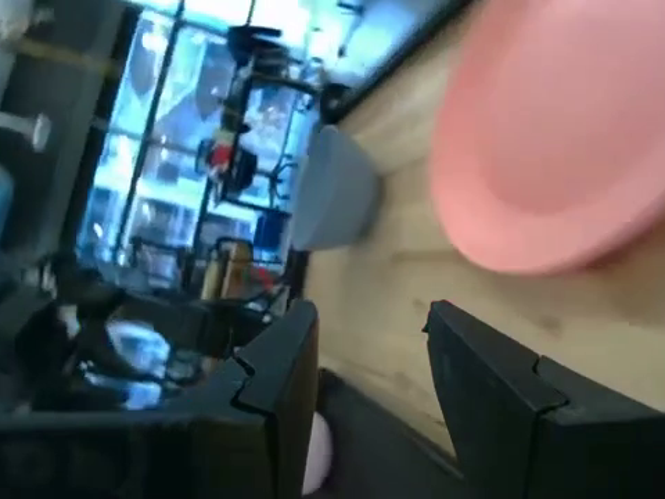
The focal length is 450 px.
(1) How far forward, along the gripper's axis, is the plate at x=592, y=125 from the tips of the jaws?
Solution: 16.7 cm
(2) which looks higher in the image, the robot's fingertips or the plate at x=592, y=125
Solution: the plate at x=592, y=125
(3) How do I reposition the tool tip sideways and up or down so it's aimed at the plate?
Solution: 13.2 cm to the right / 3.1 cm up
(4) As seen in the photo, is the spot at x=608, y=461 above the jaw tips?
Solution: no
